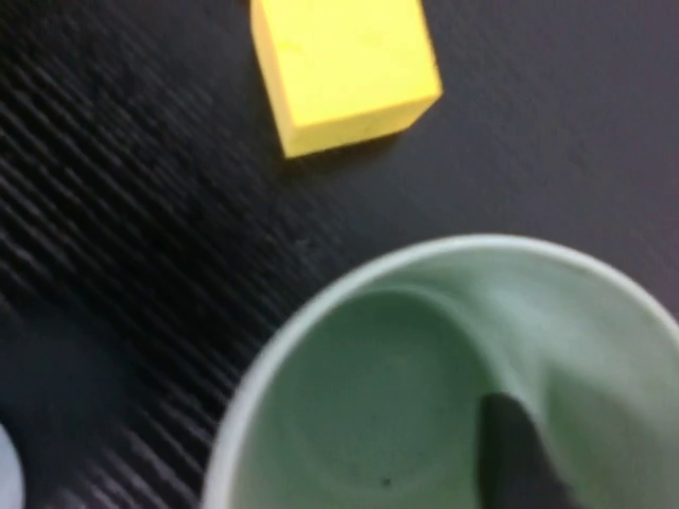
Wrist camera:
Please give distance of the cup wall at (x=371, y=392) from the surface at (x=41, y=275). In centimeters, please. 10.1 cm
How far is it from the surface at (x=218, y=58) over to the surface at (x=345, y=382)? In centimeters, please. 10.5 cm
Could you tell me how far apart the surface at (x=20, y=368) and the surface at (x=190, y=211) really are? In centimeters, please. 6.5 cm
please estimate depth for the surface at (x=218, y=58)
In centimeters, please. 19.5 cm
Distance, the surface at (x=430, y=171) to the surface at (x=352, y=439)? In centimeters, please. 8.7 cm
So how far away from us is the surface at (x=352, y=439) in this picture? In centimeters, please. 19.0 cm
